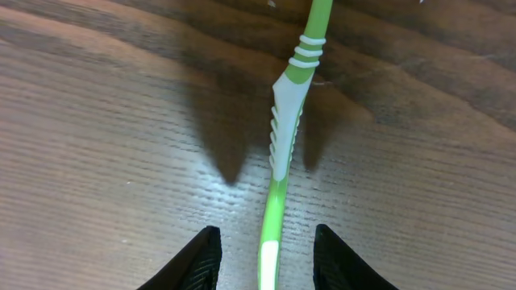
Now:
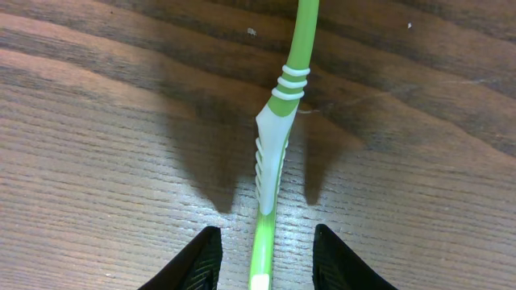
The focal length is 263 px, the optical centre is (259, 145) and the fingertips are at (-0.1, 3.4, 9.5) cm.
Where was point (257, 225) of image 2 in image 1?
[269, 195]
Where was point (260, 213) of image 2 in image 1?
[273, 180]
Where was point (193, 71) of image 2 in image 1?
[214, 41]
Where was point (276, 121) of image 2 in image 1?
[292, 88]
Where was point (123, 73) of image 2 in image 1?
[148, 42]
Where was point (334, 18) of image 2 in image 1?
out of view
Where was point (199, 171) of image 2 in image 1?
[215, 140]
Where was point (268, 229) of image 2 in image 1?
[279, 199]
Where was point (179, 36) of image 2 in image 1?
[203, 7]
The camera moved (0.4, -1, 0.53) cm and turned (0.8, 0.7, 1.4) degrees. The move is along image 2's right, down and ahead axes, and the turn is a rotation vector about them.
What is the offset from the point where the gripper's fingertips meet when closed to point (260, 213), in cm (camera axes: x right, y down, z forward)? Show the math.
In image 1: (273, 180)
Lens distortion: small
With the camera's turn undone = (273, 180) rotated by (-0.8, -0.7, -1.4) degrees = (271, 183)
Parallax in y = 183 − 213 = -30 px
Pixels from centre = 183 − 145 = 38 px
Depth = (focal length × move down − pixels from centre × move ahead) ÷ parallax = (263 × (-1) − 38 × 0.53) ÷ (-30) = (-263 − 20.14) ÷ (-30) = -283.14 ÷ (-30) = 9.4 cm
Right of the camera = (x − centre x) × depth ÷ focal length = (260 − 259) × 9.4 ÷ 263 = 0.0 cm
Down from the camera = (y − centre y) × depth ÷ focal length = (213 − 145) × 9.4 ÷ 263 = 2.4 cm
From the fingertips = (right, down, depth) − fingertips = (0.0, 2.4, 9.4) − (-0.1, 3.4, 9.5) = (0.1, -1.0, -0.1) cm
Between the fingers? yes
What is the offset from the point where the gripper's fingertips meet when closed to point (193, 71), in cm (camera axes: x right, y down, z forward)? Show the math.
In image 1: (214, 41)
Lens distortion: small
With the camera's turn undone = (214, 41) rotated by (-0.8, -0.7, -1.4) degrees = (208, 46)
Parallax in y = 46 − 71 = -25 px
Pixels from centre = 46 − 145 = -99 px
Depth = (focal length × move down − pixels from centre × move ahead) ÷ parallax = (263 × (-1) − (-99) × 0.53) ÷ (-25) = (-263 − (-52.47)) ÷ (-25) = -210.53 ÷ (-25) = 8.4 cm
Right of the camera = (x − centre x) × depth ÷ focal length = (193 − 259) × 8.4 ÷ 263 = -2.1 cm
Down from the camera = (y − centre y) × depth ÷ focal length = (71 − 145) × 8.4 ÷ 263 = -2.4 cm
From the fingertips = (right, down, depth) − fingertips = (-2.1, -2.4, 8.4) − (-0.1, 3.4, 9.5) = (-2.0, -5.8, -1.1) cm
Between the fingers? no
